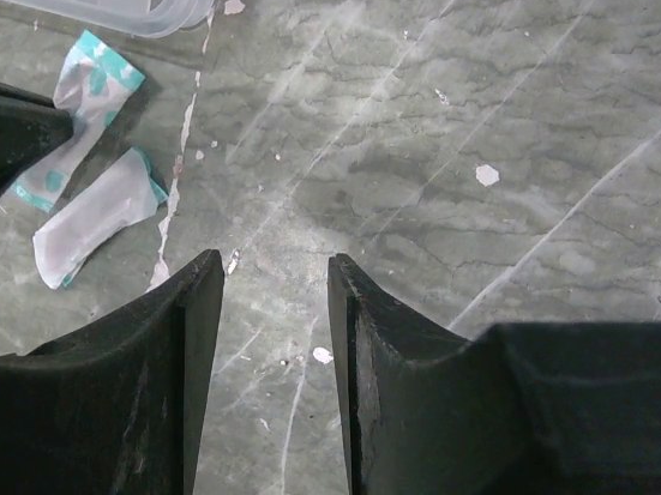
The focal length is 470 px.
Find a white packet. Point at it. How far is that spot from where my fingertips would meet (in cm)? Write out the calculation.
Where the fingertips would meet: pixel (283, 257), depth ≈ 14.9 cm
White packet: pixel (122, 195), depth ≈ 20.6 cm
Ahead = object depth − fingertip depth = 20.6 − 14.9 = 5.7 cm
Right of the fingertips ≈ -7.1 cm
Down from the fingertips ≈ -2.0 cm
Distance = √(ahead² + right² + down²) = √(5.7² + (-7.1)² + (-2.0)²) = 9.3 cm
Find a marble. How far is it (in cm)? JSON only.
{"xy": [397, 56], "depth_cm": 16.1}
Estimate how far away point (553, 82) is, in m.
0.145
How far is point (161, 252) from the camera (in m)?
0.213
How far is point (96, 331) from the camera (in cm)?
8.4
